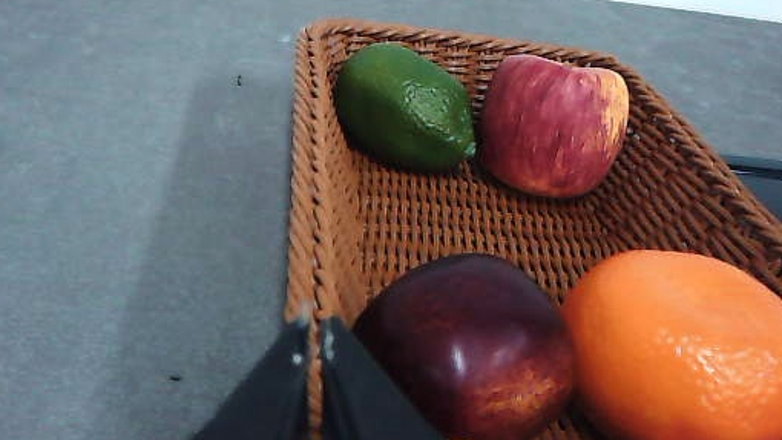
Query: If a robot asked for the item further left, in the camera's view, chose wrongly, which did it take, the dark red apple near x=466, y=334 or the orange near x=681, y=338?
Result: the orange
Query: Suppose the orange near x=681, y=338 stays put and the dark red apple gets nudged away from it. Seen from the camera, does the dark red apple slide left or right?
Result: left
Query: If a loop walks image rows from top to bottom, which of the dark red apple or the green avocado does it hit last?
Result: the dark red apple
